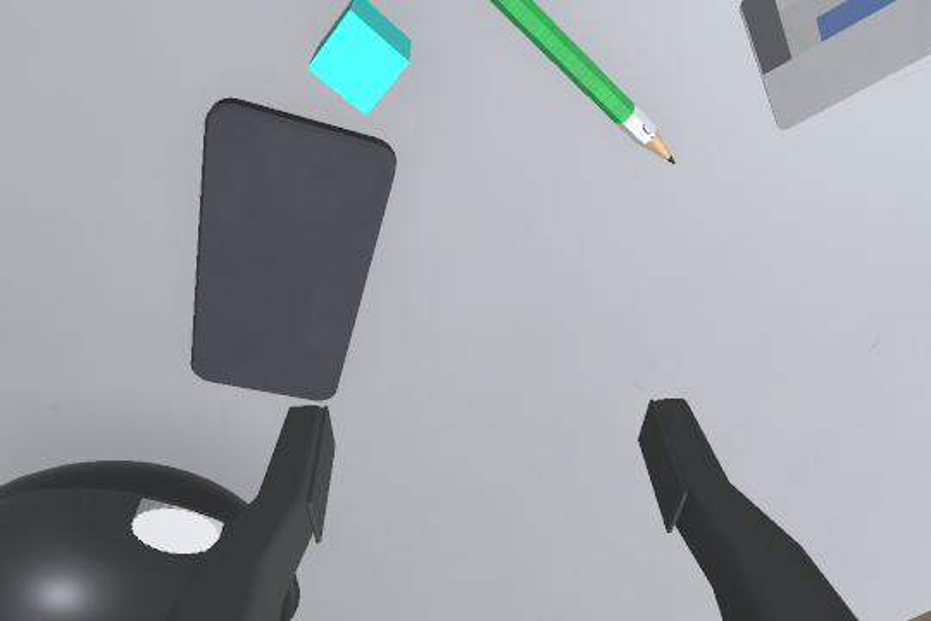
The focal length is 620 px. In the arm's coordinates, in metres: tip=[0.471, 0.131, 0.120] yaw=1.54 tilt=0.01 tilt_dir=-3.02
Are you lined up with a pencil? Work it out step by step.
Pencil: pixel (583, 73)
Where the gripper would land: (466, 151)
Offset right in the image ≈ 0.039 m
Offset up in the image ≈ 0.032 m
Image right, in the arm's axes = (cos(yaw), sin(yaw)) = (cos(1.54), sin(1.54)) = (0.031, 1.000)
Image up, in the arm's axes = (-sin(yaw), cos(yaw)) = (-1.000, 0.031)
Move = offset right · image right + offset up · image up = 0.039 · (0.031, 1.000) + 0.032 · (-1.000, 0.031) = (-0.031, 0.040) m
Target = tip + move = (0.471, 0.131) + (-0.031, 0.040) = (0.440, 0.171) m
Length of the move = √((-0.031)² + 0.040²) = 0.051 m
Lined up (within 0.02 m)? 0.051 ≥ 0.02, so no
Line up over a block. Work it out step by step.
Block: pixel (361, 56)
Where the gripper would land: (466, 151)
Offset right in the image ≈ -0.033 m
Offset up in the image ≈ 0.041 m
Image right, in the arm's axes = (cos(yaw), sin(yaw)) = (cos(1.54), sin(1.54)) = (0.031, 1.000)
Image up, in the arm's axes = (-sin(yaw), cos(yaw)) = (-1.000, 0.031)
Move = offset right · image right + offset up · image up = -0.033 · (0.031, 1.000) + 0.041 · (-1.000, 0.031) = (-0.042, -0.032) m
Target = tip + move = (0.471, 0.131) + (-0.042, -0.032) = (0.429, 0.099) m
Length of the move = √((-0.042)² + (-0.032)²) = 0.053 m
Lined up to begin with (within 0.02 m)? 0.053 ≥ 0.02, so no
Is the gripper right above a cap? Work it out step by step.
Cap: pixel (174, 528)
Where the gripper would land: (466, 151)
Offset right in the image ≈ -0.160 m
Offset up in the image ≈ -0.213 m
Image right, in the arm's axes = (cos(yaw), sin(yaw)) = (cos(1.54), sin(1.54)) = (0.031, 1.000)
Image up, in the arm's axes = (-sin(yaw), cos(yaw)) = (-1.000, 0.031)
Move = offset right · image right + offset up · image up = -0.160 · (0.031, 1.000) + (-0.213) · (-1.000, 0.031) = (0.208, -0.167) m
Target = tip + move = (0.471, 0.131) + (0.208, -0.167) = (0.679, -0.036) m
Length of the move = √(0.208² + (-0.167)²) = 0.267 m
Lined up (within 0.02 m)? 0.267 ≥ 0.02, so no
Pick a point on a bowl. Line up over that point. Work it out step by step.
Bowl: pixel (76, 544)
Where the gripper would land: (466, 151)
Offset right in the image ≈ -0.234 m
Offset up in the image ≈ -0.253 m
Image right, in the arm's axes = (cos(yaw), sin(yaw)) = (cos(1.54), sin(1.54)) = (0.031, 1.000)
Image up, in the arm's axes = (-sin(yaw), cos(yaw)) = (-1.000, 0.031)
Move = offset right · image right + offset up · image up = -0.234 · (0.031, 1.000) + (-0.253) · (-1.000, 0.031) = (0.246, -0.242) m
Target = tip + move = (0.471, 0.131) + (0.246, -0.242) = (0.717, -0.111) m
Length of the move = √(0.246² + (-0.242)²) = 0.345 m
Lined up to begin with (within 0.02 m)? 0.345 ≥ 0.02, so no
